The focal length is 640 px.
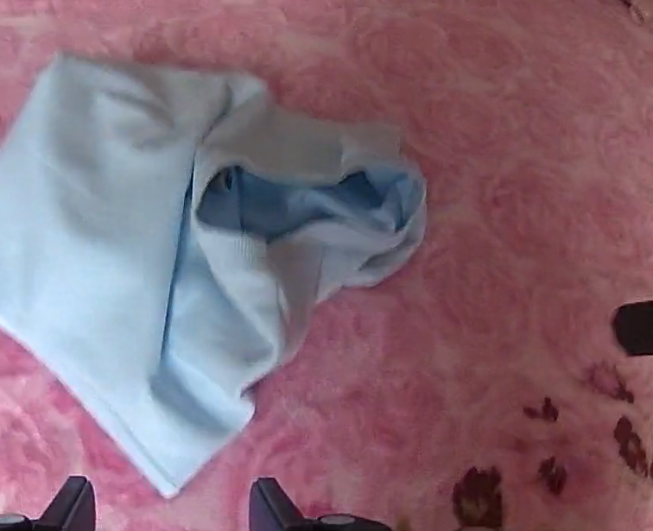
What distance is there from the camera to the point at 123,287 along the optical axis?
39.2 cm

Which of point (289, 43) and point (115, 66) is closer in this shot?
point (115, 66)

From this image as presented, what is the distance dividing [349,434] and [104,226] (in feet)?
0.69

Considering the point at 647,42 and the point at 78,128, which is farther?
the point at 647,42

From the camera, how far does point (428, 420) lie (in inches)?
17.29

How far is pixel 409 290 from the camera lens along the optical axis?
50.9 cm

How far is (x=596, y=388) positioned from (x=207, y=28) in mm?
554

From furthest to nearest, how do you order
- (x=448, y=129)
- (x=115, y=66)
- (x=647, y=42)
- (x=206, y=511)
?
(x=647, y=42)
(x=448, y=129)
(x=115, y=66)
(x=206, y=511)

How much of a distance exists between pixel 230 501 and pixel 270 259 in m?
0.15

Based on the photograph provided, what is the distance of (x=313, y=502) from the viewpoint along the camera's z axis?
0.39 m

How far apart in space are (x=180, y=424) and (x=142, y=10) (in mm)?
550

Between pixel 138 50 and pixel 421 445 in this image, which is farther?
pixel 138 50

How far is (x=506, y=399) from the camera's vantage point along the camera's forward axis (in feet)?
1.50

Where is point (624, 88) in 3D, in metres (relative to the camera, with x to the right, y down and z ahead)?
(0.399, -0.236, 0.768)

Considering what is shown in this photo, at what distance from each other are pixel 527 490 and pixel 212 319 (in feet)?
0.80

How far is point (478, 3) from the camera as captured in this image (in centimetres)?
82.4

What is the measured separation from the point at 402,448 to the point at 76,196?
0.28 metres

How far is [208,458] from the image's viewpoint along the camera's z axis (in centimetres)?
38.3

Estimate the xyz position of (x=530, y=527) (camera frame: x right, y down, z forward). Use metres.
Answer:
(0.146, 0.168, 0.400)

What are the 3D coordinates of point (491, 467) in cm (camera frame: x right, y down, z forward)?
(11.8, 13.3, 42.3)

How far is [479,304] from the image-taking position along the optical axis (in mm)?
512

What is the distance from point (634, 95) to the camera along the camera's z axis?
76.2 centimetres

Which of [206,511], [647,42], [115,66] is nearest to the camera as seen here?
[206,511]
